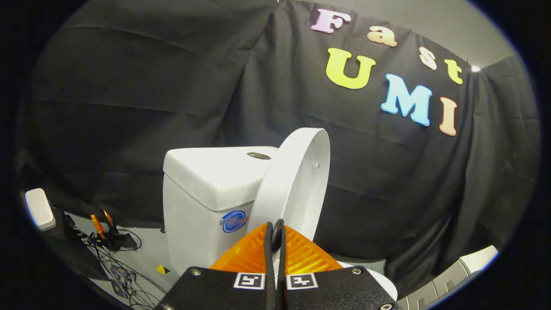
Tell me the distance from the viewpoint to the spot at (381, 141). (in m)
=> 0.961 m
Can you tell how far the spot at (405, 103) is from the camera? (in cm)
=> 92.2 cm
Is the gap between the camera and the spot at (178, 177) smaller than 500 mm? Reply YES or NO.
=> YES
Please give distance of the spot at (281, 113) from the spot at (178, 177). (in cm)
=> 96.6 cm
